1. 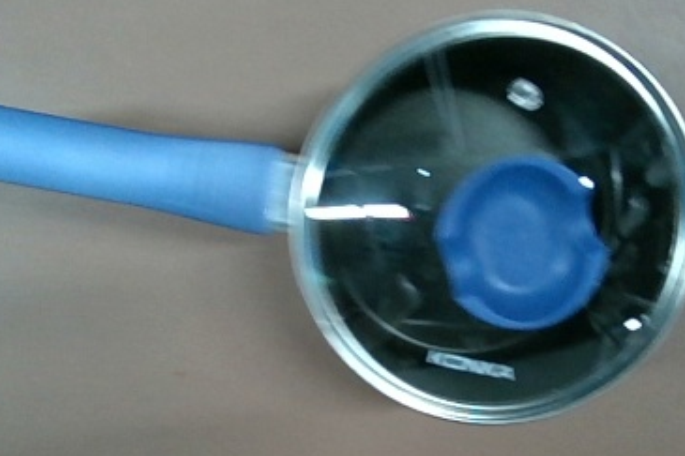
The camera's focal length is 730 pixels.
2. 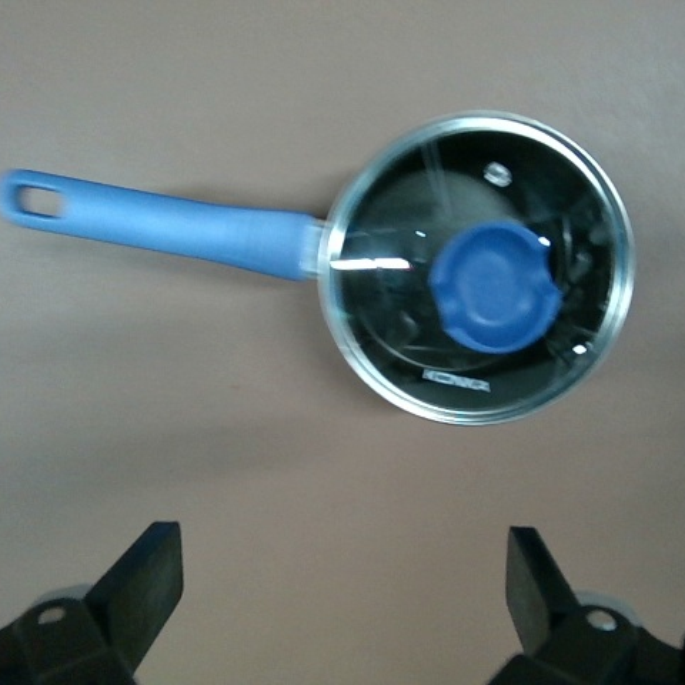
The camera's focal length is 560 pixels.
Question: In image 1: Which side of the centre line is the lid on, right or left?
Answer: right

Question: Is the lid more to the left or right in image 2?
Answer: right

